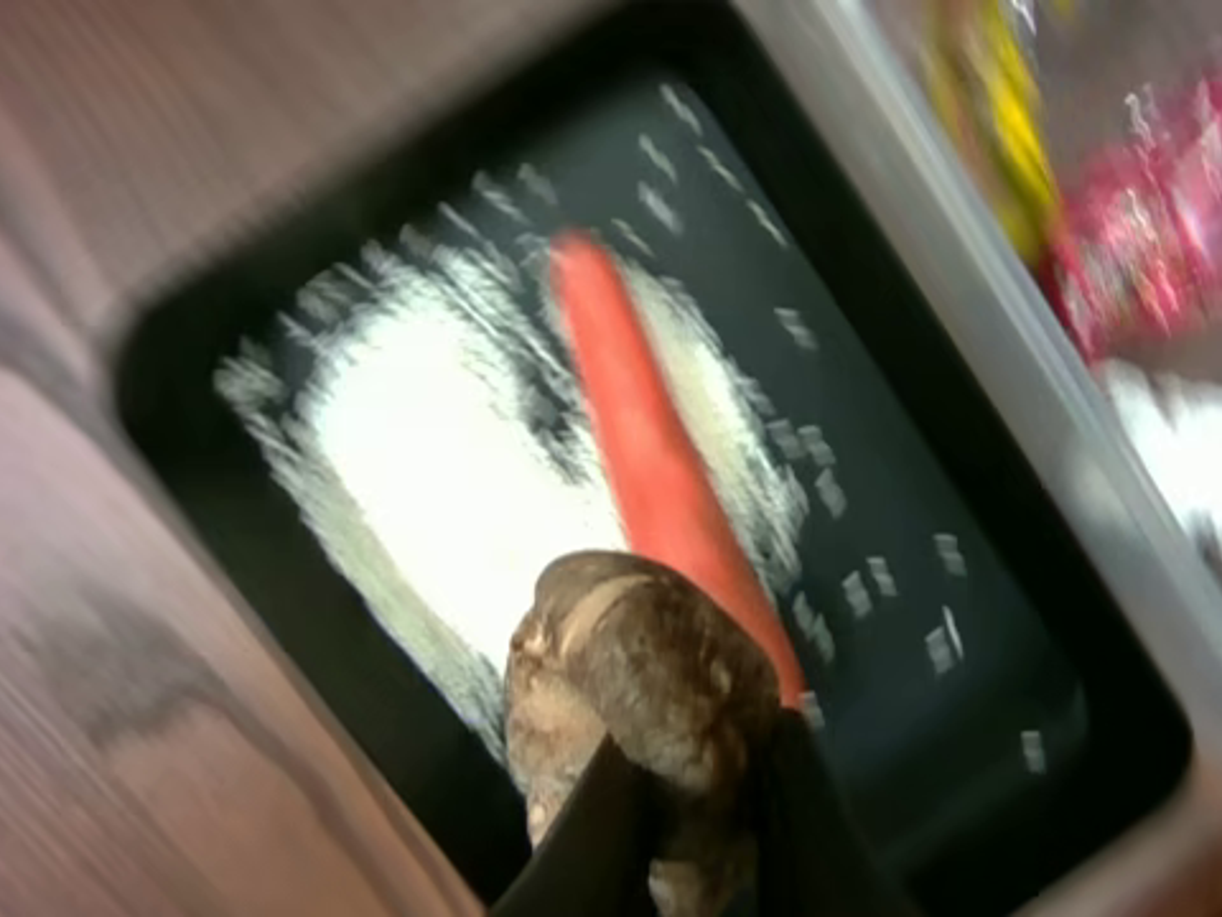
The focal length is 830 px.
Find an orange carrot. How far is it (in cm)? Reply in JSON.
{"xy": [675, 523], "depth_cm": 23.1}
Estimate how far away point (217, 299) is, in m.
0.23
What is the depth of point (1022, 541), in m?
0.25
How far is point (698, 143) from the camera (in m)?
0.25
